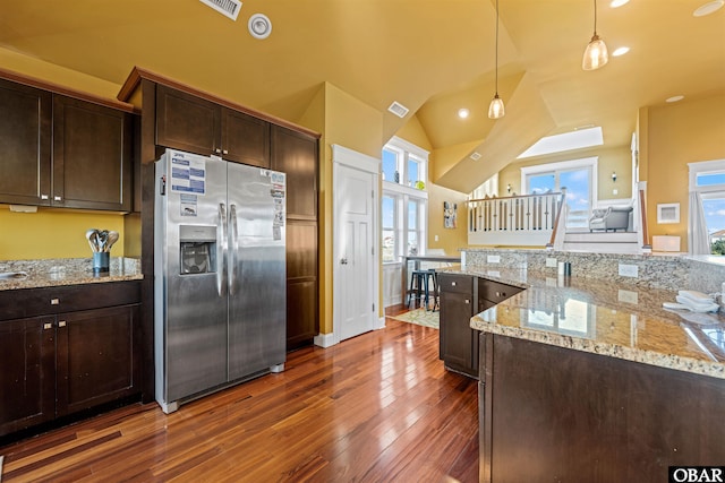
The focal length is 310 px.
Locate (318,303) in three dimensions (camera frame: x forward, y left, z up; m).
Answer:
(3.62, 0.51, -0.73)

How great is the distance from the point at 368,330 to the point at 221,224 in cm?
244

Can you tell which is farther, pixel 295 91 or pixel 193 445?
pixel 295 91

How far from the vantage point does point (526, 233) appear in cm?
749

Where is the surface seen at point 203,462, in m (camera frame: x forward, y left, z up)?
(1.73, 0.89, -1.24)

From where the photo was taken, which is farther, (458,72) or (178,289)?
(458,72)

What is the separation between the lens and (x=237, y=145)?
2875 mm

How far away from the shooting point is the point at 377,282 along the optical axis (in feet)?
14.0

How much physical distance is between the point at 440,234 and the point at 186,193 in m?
5.81

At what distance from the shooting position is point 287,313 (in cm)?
327

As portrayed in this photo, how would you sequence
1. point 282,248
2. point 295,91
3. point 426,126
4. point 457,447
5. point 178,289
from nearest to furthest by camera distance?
point 457,447
point 178,289
point 282,248
point 295,91
point 426,126

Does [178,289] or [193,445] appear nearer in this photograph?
[193,445]

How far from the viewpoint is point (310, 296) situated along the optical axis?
139 inches

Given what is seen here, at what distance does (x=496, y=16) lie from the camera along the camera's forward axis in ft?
11.3

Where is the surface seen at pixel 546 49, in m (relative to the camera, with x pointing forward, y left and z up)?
(4.11, -2.44, 2.56)

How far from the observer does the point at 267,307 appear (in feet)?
9.14

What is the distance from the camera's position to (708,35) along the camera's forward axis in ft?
12.5

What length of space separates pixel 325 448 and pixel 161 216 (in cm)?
191

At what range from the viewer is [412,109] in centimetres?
461

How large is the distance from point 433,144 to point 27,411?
6.82 m

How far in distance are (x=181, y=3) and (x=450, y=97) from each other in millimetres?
4493

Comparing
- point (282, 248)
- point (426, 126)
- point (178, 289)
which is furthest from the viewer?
point (426, 126)

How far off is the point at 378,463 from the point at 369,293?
2.48m
